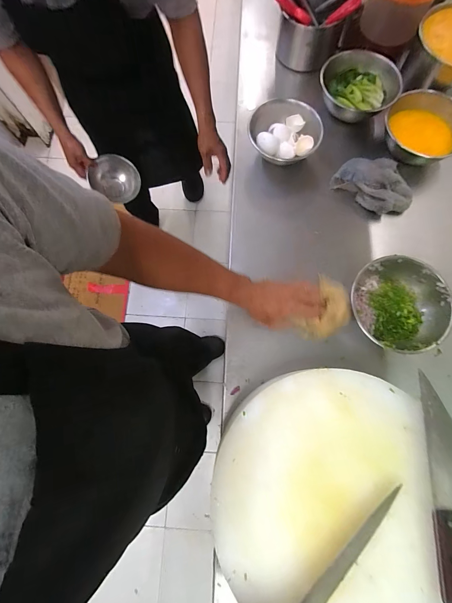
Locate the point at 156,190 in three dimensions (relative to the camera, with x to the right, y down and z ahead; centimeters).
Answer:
(-32.5, -52.2, 134.6)

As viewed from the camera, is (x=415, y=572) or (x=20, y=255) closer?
(x=20, y=255)

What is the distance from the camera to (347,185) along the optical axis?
62.8 cm

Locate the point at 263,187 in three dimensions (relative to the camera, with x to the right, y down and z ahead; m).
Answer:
(0.094, -0.285, 0.716)

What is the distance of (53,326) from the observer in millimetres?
204

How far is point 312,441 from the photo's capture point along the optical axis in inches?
16.41

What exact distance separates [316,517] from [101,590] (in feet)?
4.48

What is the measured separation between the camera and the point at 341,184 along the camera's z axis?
2.053 ft

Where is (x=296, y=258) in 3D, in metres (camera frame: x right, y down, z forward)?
(0.145, -0.090, 0.595)

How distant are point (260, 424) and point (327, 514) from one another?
137 millimetres

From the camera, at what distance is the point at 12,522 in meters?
0.17

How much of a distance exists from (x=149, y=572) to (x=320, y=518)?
1.31 m

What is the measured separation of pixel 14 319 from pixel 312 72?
879 millimetres

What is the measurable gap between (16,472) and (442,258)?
0.79 meters

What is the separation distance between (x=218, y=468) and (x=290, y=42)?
923mm

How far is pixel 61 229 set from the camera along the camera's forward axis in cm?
23.3

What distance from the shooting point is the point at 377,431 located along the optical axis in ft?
1.37

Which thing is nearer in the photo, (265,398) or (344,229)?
(265,398)

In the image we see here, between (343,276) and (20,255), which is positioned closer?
(20,255)

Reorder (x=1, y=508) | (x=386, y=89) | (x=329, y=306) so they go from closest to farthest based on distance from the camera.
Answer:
(x=1, y=508) < (x=329, y=306) < (x=386, y=89)

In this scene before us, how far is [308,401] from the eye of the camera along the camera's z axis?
1.418ft

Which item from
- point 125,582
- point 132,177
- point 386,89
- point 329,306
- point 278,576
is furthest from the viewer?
point 125,582

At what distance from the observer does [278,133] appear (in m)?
0.63
